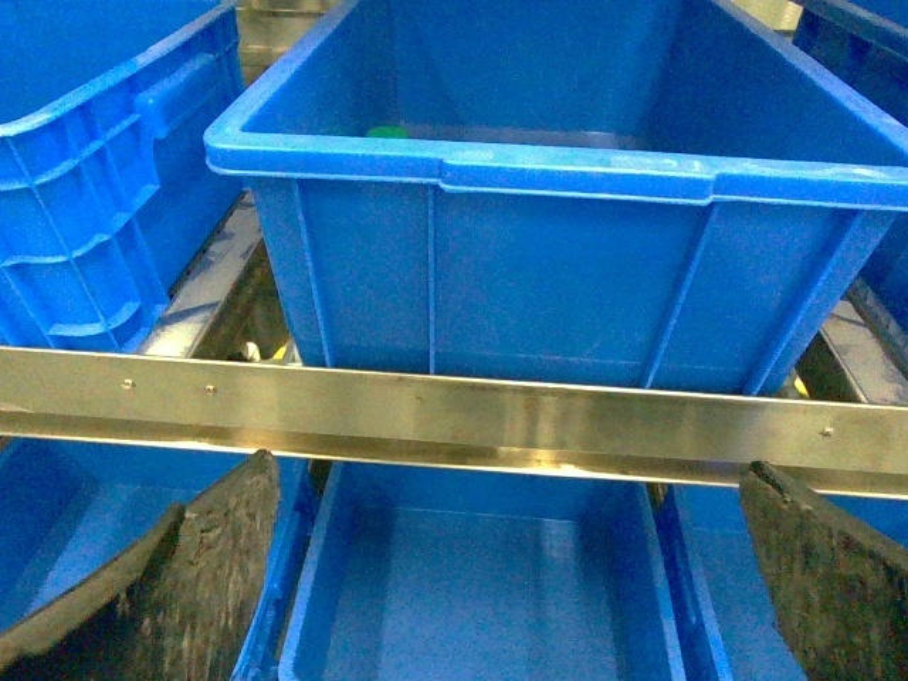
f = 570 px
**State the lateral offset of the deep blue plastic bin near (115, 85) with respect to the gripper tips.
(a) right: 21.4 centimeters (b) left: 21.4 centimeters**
b

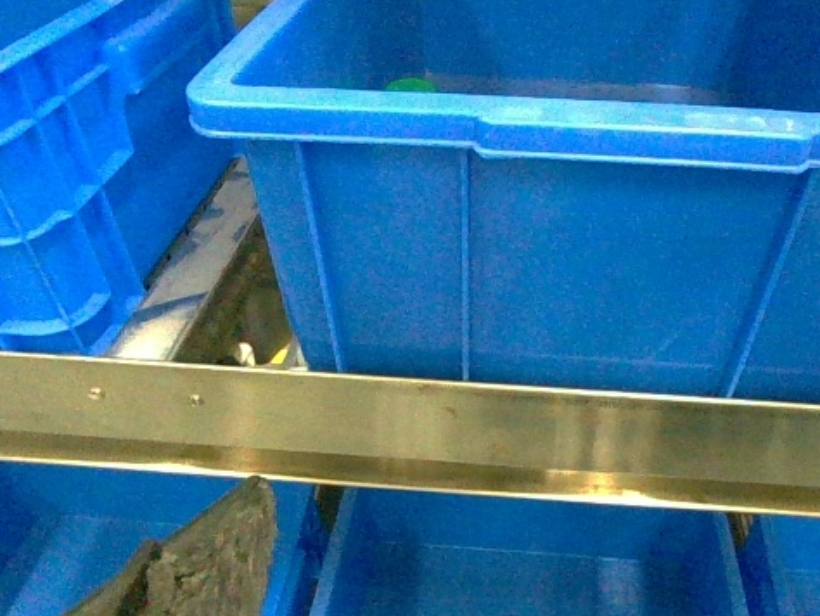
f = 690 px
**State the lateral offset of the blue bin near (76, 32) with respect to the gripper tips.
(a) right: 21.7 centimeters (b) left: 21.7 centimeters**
b

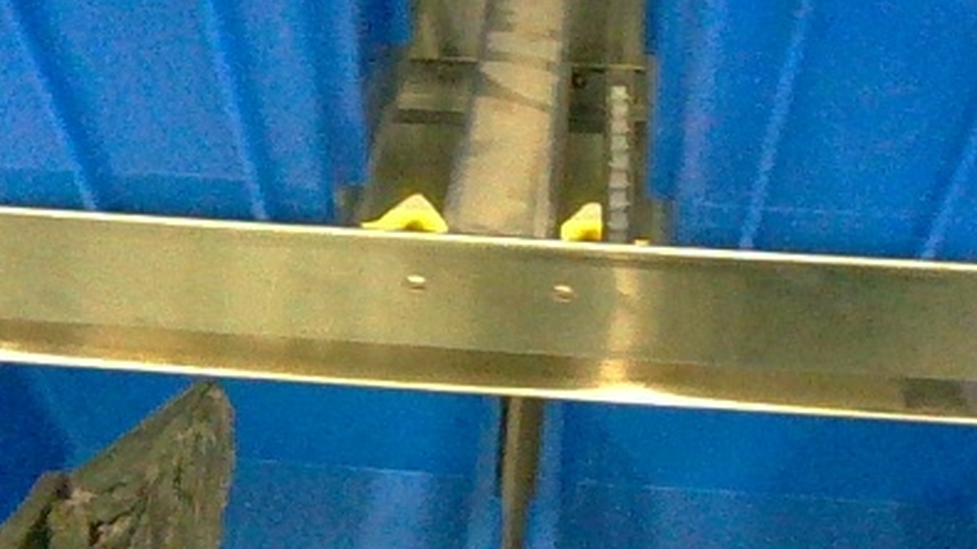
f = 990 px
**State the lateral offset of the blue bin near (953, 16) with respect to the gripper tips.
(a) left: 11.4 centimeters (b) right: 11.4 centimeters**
b

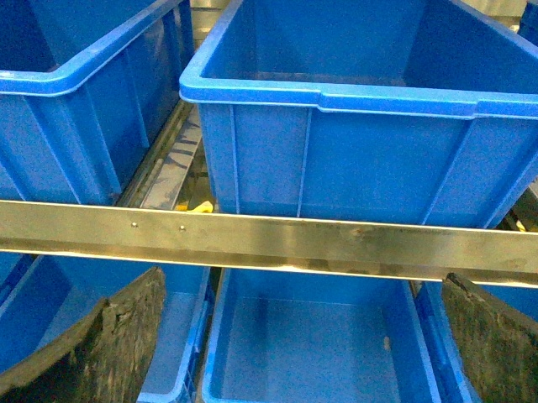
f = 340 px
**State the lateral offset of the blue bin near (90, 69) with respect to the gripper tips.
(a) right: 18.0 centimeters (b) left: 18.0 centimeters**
b

